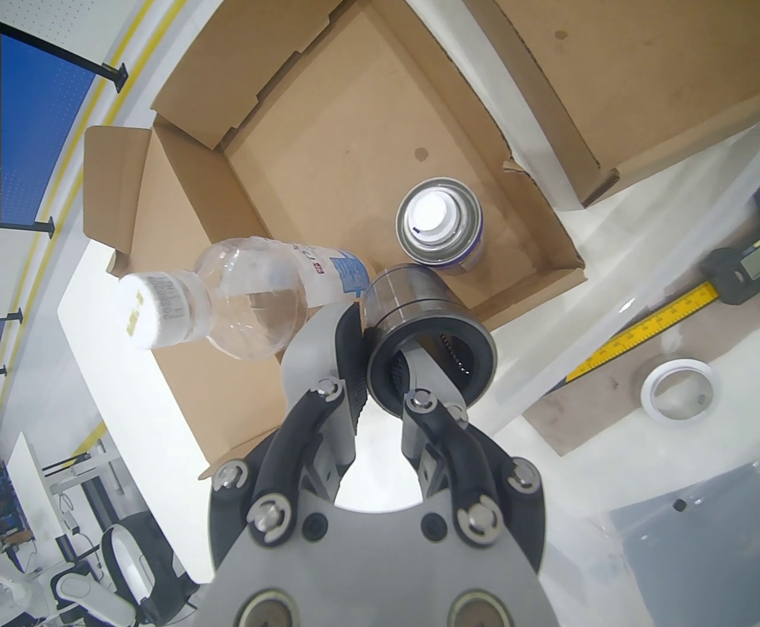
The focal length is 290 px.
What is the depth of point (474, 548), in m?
0.055
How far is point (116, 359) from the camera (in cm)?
45.4
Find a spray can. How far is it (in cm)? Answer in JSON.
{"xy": [441, 230], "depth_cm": 12.8}
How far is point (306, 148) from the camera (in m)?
0.263
